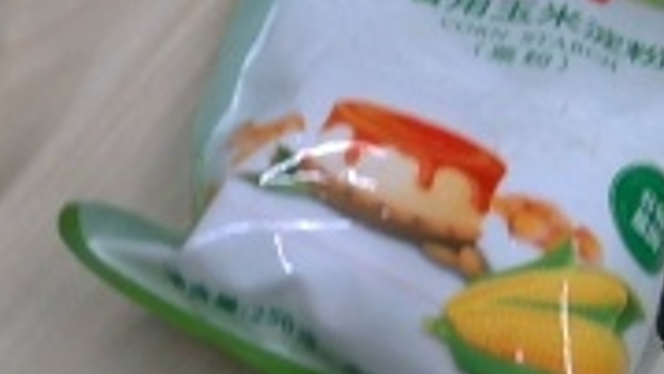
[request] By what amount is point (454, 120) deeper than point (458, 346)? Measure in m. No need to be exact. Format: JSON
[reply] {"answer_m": 0.03}
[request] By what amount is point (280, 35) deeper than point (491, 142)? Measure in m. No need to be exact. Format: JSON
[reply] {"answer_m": 0.03}
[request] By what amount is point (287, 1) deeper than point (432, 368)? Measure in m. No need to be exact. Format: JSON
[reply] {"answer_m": 0.06}
